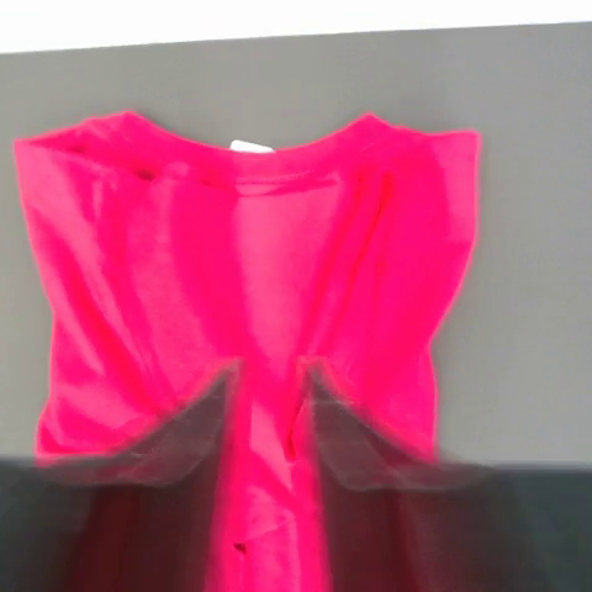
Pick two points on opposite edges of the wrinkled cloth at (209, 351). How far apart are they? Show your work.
True span ~ 21.5 cm
Edge pixels: (51, 350), (430, 354)
Apparent span = sqrt((430 - 51)**2 + (354 - 350)**2) = 379 px
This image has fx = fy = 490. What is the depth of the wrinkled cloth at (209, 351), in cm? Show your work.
Distance = focal length * true span / apparent span = 490 * 21.5 / 379 = 27.8 cm
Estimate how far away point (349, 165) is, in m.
0.270
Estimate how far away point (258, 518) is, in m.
0.262
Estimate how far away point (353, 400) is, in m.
0.258
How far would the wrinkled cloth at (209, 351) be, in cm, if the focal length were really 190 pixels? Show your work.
Distance = focal length * true span / apparent span = 190 * 21.5 / 379 = 10.8 cm
